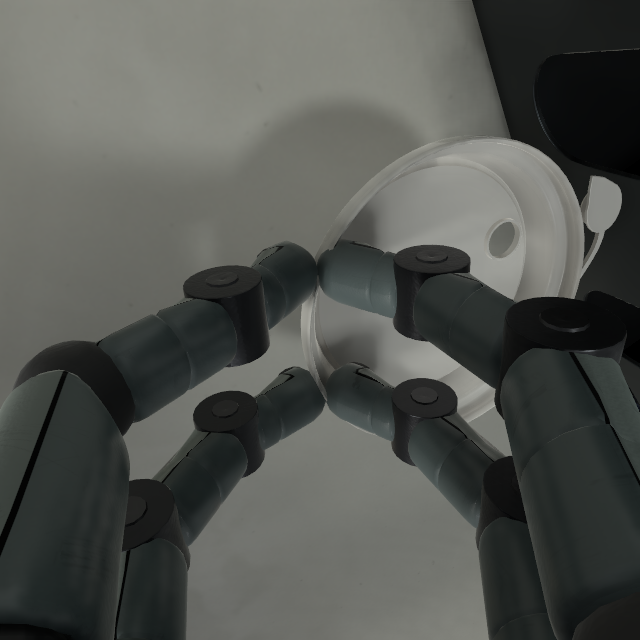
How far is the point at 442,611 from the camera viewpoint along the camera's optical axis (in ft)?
1.176

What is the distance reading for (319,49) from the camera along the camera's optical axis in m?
0.170

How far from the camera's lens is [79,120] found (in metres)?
0.156

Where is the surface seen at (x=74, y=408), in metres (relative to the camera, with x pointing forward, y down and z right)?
(0.068, 0.012, -0.033)

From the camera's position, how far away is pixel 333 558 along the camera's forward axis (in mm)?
291

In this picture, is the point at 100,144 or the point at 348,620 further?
the point at 348,620

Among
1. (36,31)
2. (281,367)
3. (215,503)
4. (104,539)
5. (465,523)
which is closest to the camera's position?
(104,539)

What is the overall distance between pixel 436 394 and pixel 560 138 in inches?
5.23

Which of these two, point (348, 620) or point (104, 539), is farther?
point (348, 620)

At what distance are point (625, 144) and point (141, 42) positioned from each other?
19.0 cm

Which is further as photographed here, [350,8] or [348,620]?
[348,620]

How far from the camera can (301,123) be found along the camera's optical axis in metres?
0.178

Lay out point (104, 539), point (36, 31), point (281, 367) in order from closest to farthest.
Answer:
point (104, 539) < point (36, 31) < point (281, 367)

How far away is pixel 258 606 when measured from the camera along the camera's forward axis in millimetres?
287

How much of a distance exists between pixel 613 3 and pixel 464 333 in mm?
108

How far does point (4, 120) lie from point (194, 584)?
0.227 metres

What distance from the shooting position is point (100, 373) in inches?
3.12

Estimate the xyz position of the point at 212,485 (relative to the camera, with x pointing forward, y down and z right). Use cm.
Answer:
(11.0, 3.6, -2.3)

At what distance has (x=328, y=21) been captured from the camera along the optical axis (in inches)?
6.57

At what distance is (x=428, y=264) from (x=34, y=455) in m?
0.077

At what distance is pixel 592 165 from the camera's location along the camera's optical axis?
177 millimetres

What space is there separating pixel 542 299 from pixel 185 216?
0.427ft

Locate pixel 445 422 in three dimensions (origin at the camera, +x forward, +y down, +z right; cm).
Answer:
(11.7, 2.4, 2.9)
